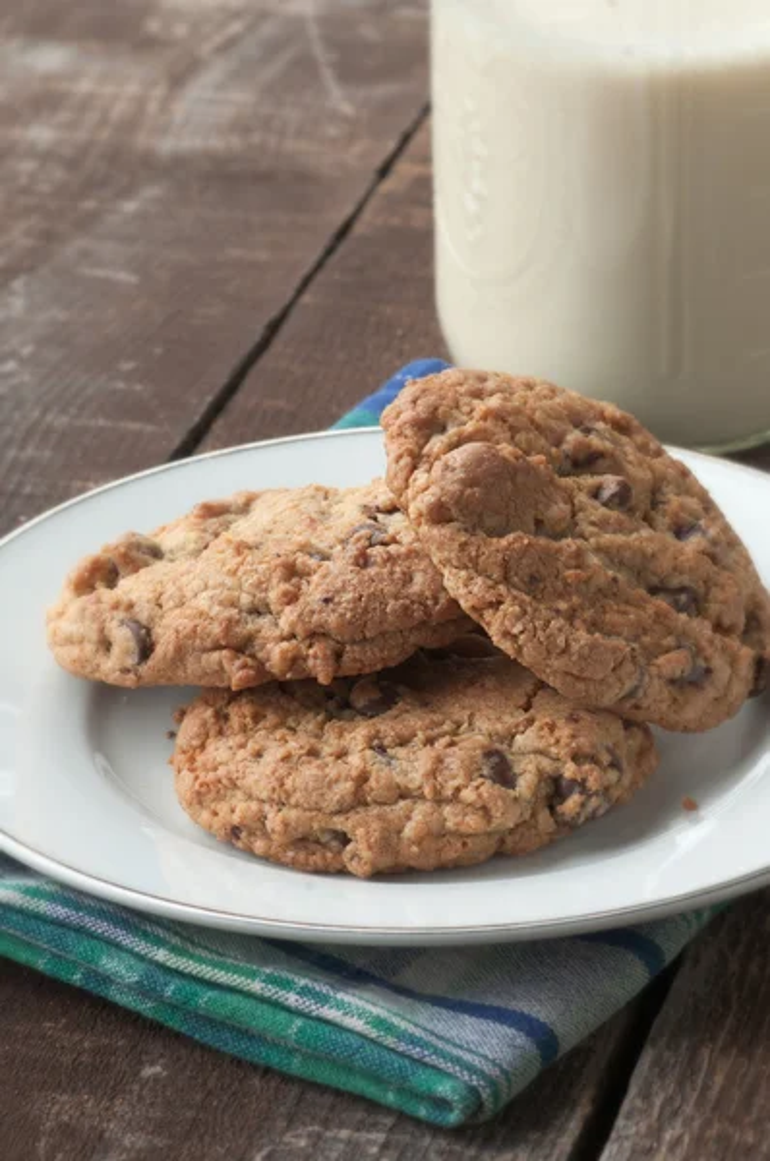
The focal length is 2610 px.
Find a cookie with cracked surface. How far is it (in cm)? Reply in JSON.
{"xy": [405, 765], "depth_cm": 40.1}
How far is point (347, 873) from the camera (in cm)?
39.6
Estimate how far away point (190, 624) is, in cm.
41.8
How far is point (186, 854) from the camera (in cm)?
40.0
